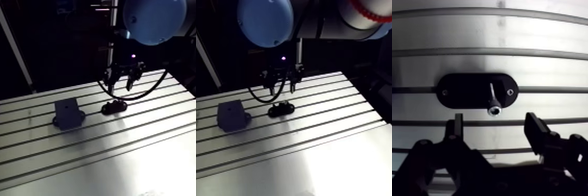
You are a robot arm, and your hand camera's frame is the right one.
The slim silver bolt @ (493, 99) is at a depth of 9 inches.
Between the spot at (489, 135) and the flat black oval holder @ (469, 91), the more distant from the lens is the spot at (489, 135).
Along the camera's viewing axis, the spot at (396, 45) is 9 inches out.
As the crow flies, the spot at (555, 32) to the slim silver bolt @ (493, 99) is 5 inches.
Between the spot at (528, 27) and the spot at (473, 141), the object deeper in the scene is the spot at (473, 141).
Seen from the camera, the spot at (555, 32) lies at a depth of 10 inches.
